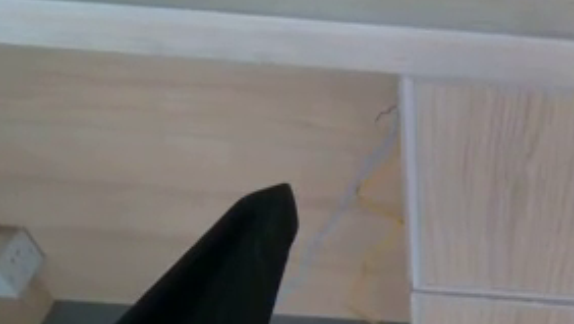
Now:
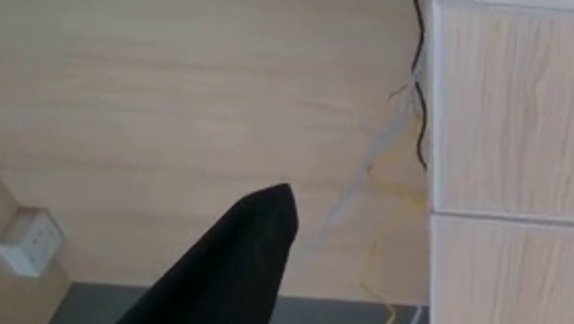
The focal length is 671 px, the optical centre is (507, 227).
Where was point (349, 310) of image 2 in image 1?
out of view
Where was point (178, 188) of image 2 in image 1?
[159, 207]
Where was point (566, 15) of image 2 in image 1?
[561, 89]
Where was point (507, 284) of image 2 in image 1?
out of view
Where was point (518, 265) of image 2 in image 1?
out of view
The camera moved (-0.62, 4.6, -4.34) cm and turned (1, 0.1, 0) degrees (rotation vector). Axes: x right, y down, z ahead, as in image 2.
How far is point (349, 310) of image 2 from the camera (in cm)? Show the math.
Same point in image 1: out of view, so can't triangulate
Depth ≈ 117.4 cm
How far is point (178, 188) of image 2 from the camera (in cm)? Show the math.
Same point in image 1: (159, 207)
Lens distortion: small
Corrected for the turn = (159, 207) rotated by (-1, -0.1, 0) degrees = (158, 219)
Shift in y = 219 - 188 = 31 px
Pixels from centre = 219 - 227 = -8 px
Depth = (focal length * move down - pixels from centre * move ahead) / shift = (671 * 4.6 - (-8) * (-4.34)) / 31 = (3086.6 - 34.72) / 31 = 3051.88 / 31 = 98.4 cm
